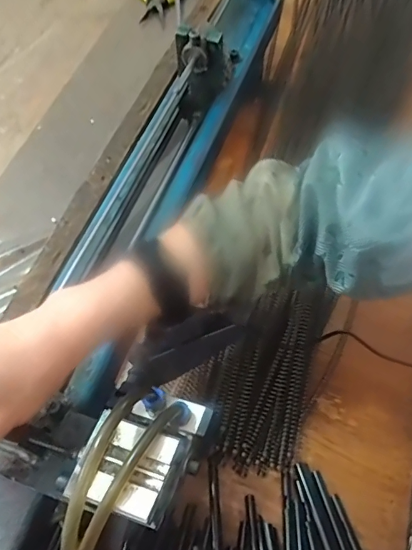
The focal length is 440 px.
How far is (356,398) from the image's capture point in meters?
0.437

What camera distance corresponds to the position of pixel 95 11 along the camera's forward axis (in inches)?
32.51

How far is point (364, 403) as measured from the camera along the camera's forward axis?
43.4cm

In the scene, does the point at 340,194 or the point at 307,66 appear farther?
the point at 307,66

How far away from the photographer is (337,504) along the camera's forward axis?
15.03 inches

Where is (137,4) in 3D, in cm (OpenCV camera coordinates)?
(-11.8, -47.4, 84.5)

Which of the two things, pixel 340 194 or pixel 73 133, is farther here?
pixel 73 133

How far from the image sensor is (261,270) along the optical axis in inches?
12.38

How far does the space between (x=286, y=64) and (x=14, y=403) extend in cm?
70.3

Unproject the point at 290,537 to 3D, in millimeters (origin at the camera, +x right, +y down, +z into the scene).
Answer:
(75, 232, 369)

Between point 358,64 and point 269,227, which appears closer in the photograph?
point 269,227

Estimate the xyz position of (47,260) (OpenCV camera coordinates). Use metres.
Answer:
(-0.180, -0.015, 0.526)

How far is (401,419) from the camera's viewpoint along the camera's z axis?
422 mm

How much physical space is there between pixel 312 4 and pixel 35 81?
0.515 metres

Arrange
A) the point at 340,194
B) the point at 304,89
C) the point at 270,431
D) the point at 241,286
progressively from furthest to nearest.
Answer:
the point at 304,89 → the point at 270,431 → the point at 241,286 → the point at 340,194

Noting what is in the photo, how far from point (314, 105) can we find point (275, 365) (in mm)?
537

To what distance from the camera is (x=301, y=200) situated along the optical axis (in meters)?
0.301

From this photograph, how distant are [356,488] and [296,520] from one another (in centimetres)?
6.7

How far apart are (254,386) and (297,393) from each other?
5.1 cm

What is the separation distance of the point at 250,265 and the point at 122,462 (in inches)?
6.08

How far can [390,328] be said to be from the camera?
1.505ft

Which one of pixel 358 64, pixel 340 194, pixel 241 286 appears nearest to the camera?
pixel 340 194

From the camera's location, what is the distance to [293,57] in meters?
0.785
